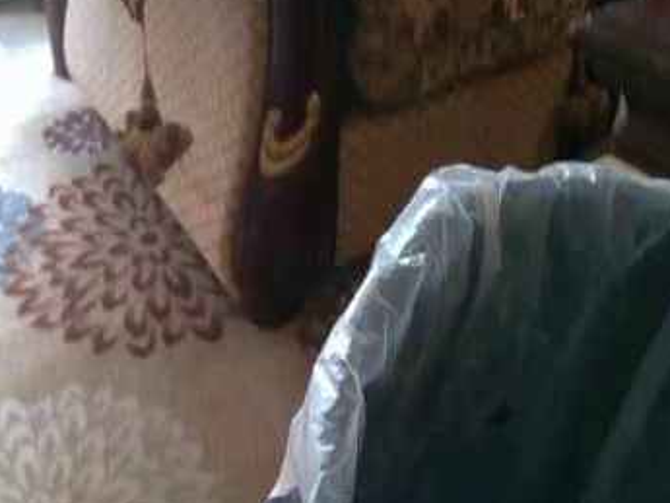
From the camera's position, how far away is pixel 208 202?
1050mm

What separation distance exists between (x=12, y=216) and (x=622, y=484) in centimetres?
134.7

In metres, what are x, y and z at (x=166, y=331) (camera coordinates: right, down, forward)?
(-0.304, 0.105, 1.100)

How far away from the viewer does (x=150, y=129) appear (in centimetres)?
85.4

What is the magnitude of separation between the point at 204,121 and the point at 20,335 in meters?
0.440

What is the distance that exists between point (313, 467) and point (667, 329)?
0.146 meters

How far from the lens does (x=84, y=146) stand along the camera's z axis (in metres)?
1.535

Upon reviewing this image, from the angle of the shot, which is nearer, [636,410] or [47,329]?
[636,410]

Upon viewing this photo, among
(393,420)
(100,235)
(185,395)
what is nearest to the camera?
(393,420)

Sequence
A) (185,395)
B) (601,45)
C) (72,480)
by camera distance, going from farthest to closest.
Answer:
(185,395) > (72,480) > (601,45)

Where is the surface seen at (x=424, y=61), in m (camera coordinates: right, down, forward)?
(0.140, -0.230, 1.046)

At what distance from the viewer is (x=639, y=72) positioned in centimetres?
58.1

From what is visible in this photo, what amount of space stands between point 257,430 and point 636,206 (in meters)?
0.786

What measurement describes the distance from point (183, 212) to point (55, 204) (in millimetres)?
403

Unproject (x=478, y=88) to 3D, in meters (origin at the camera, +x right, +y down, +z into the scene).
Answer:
(0.263, -0.227, 1.214)

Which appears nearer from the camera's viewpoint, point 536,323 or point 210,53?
point 536,323

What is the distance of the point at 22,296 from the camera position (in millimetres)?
1140

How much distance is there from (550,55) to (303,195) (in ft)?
1.902

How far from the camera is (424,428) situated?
0.235 m

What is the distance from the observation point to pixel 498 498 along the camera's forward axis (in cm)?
25.9

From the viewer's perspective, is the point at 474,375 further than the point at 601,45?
No

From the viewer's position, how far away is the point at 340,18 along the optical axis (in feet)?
3.229

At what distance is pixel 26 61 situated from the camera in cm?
187.4
